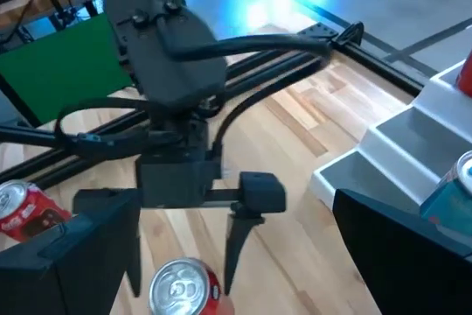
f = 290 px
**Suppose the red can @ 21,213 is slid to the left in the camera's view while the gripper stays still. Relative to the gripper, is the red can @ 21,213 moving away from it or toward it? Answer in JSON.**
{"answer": "away from it"}

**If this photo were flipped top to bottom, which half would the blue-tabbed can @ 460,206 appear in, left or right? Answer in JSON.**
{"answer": "right"}

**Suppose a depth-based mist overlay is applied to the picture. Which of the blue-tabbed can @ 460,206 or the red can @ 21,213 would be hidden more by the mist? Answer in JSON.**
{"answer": "the red can"}

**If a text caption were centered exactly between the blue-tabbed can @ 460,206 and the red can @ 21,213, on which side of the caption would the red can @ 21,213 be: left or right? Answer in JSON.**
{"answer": "left"}

